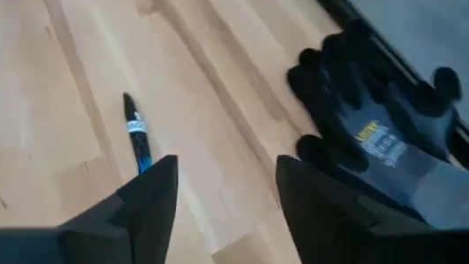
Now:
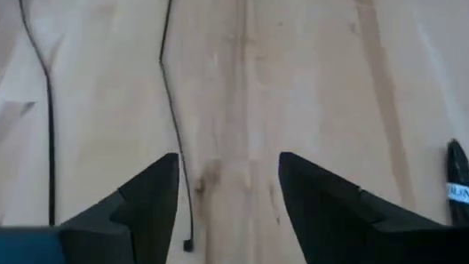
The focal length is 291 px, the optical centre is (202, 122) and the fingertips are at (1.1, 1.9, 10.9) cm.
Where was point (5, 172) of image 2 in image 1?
out of view
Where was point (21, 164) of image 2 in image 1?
out of view
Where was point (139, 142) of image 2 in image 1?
out of view
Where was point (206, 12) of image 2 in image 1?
out of view
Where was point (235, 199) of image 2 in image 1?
out of view
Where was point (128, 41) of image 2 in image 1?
out of view
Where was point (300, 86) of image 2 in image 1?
[6, 87]
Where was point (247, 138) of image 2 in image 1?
out of view
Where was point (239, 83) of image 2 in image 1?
out of view
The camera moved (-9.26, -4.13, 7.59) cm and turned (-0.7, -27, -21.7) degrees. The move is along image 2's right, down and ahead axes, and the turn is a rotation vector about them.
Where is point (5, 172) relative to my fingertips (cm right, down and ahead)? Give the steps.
In image 1: out of view, so can't triangulate
Depth: about 20.8 cm
Right of the camera: about -14.3 cm
Down from the camera: about 3.6 cm
From the fingertips = (right, down, depth) - fingertips = (-14.3, 3.6, 20.8) - (1.1, 1.9, 10.9) = (-15.4, 1.7, 9.9) cm
Is that point where the fingertips would close? no
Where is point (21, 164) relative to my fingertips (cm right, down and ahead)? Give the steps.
In image 1: out of view, so can't triangulate
Depth: about 20.9 cm
Right of the camera = (x - centre x) * depth / focal length = (21 - 202) * 20.9 / 291 = -13.0 cm
Down from the camera = (y - centre y) * depth / focal length = (164 - 122) * 20.9 / 291 = 3.0 cm
From the fingertips = (right, down, depth) - fingertips = (-13.0, 3.0, 20.9) - (1.1, 1.9, 10.9) = (-14.1, 1.1, 10.0) cm
Is that point where the fingertips would close? no
